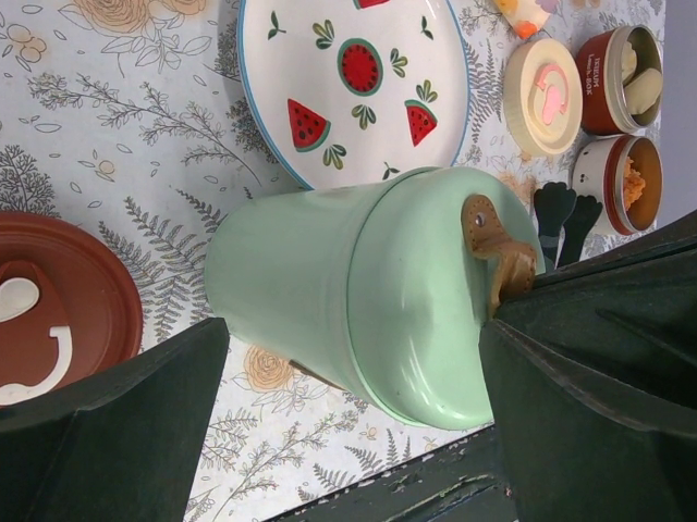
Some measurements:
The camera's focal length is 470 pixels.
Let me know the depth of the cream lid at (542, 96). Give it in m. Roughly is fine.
0.46 metres
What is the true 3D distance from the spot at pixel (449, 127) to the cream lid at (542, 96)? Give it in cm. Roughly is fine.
14 centimetres
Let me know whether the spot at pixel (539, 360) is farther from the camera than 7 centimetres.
yep
